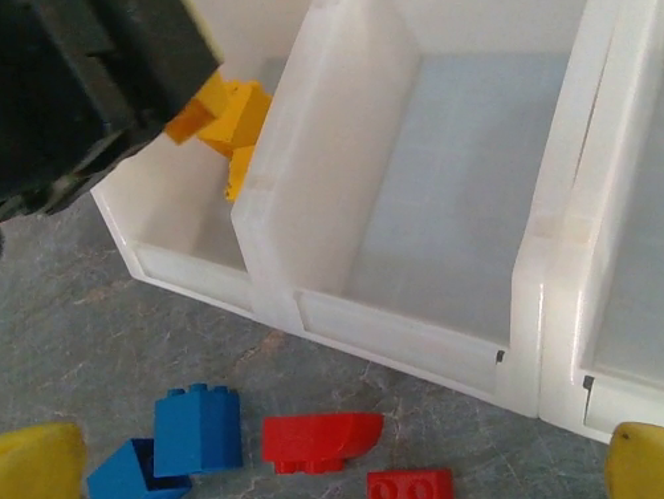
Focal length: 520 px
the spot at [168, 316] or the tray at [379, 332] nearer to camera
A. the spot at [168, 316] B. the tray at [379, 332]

B.

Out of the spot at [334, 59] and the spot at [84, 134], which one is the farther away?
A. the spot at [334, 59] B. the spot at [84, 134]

A.

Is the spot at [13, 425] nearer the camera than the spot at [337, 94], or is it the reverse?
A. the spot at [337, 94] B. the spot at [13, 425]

A.

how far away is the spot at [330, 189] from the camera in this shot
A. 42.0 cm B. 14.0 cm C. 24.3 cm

C.

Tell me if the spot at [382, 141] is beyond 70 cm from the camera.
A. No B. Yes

A.

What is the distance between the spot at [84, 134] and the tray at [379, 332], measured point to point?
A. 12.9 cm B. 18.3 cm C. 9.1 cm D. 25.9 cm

A.

